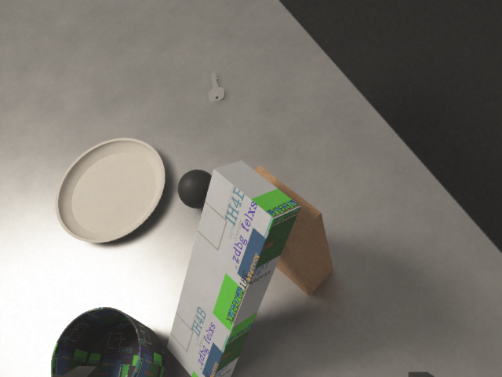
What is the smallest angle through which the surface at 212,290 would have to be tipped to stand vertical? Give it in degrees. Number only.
38
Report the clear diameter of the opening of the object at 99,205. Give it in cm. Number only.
13.1
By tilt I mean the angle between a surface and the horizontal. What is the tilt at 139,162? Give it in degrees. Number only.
0
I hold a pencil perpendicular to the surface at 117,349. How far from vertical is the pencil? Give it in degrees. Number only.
0
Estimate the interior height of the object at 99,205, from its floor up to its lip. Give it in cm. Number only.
1.0
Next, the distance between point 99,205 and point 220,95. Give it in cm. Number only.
20.0
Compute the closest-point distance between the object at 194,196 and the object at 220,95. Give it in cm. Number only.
11.4
